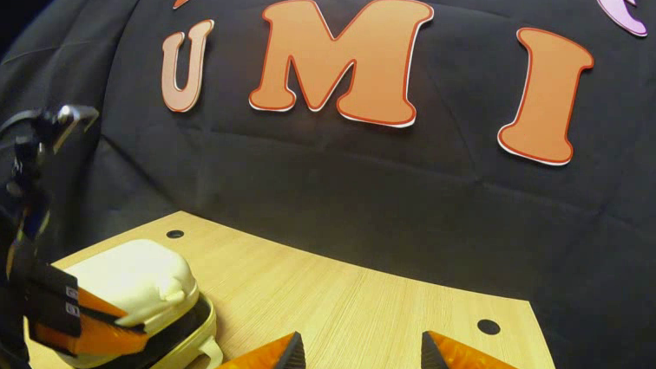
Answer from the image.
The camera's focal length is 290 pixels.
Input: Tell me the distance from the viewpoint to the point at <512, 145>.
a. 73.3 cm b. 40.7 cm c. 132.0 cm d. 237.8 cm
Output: b. 40.7 cm
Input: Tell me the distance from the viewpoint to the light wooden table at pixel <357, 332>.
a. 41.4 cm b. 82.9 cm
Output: a. 41.4 cm
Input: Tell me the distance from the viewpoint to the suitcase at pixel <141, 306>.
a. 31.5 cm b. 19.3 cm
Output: b. 19.3 cm
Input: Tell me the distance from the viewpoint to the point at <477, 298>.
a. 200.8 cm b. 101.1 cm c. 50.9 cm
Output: c. 50.9 cm
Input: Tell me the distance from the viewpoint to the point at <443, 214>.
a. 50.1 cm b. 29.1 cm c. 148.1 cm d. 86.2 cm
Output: a. 50.1 cm
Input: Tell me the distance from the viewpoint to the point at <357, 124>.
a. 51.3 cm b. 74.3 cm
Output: a. 51.3 cm
